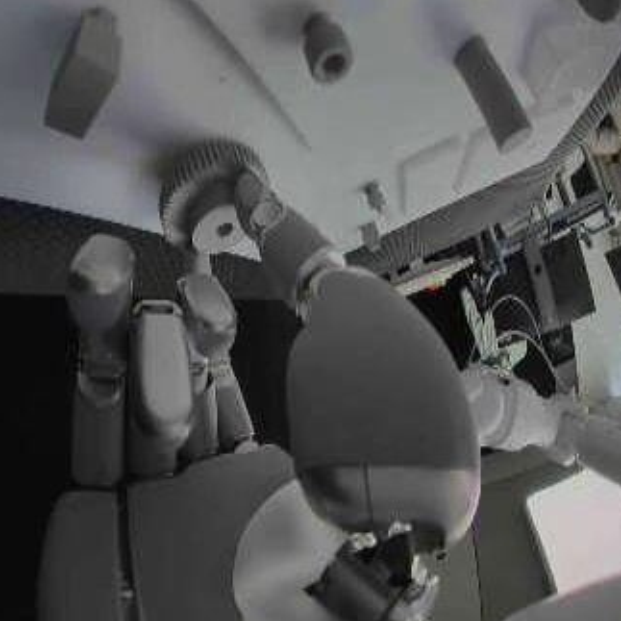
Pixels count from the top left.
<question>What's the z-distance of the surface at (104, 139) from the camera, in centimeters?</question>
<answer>7.3 cm</answer>
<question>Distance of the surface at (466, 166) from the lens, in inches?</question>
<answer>8.2 in</answer>
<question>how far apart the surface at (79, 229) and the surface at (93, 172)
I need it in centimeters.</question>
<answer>5.1 cm</answer>
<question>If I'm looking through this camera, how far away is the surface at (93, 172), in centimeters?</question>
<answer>8.3 cm</answer>
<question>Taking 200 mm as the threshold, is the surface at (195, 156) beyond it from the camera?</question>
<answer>no</answer>
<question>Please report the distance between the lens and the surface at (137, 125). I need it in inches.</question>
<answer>3.0 in</answer>
